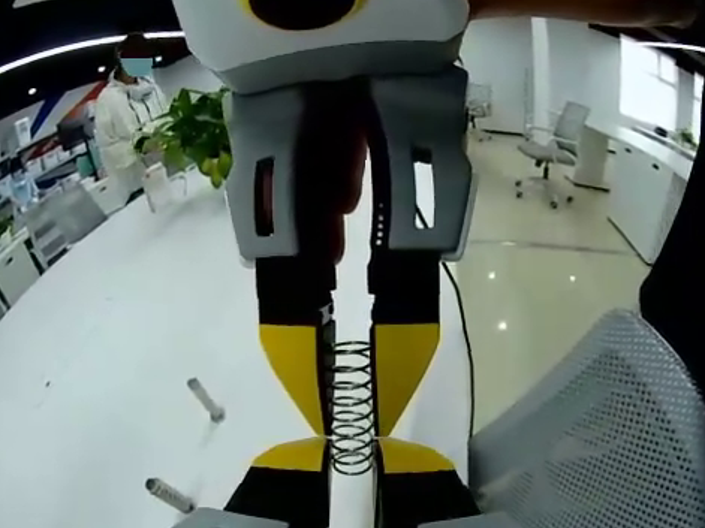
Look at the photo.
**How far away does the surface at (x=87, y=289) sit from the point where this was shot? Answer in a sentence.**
The distance between the camera and the surface at (x=87, y=289) comes out to 52.9 cm.

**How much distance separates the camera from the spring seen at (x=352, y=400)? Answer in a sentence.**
The scene depth at the spring seen at (x=352, y=400) is 11.2 cm.

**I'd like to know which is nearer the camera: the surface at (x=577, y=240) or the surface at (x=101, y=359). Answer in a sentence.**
The surface at (x=577, y=240) and the surface at (x=101, y=359) differ in depth, and the closer of them is the surface at (x=101, y=359).

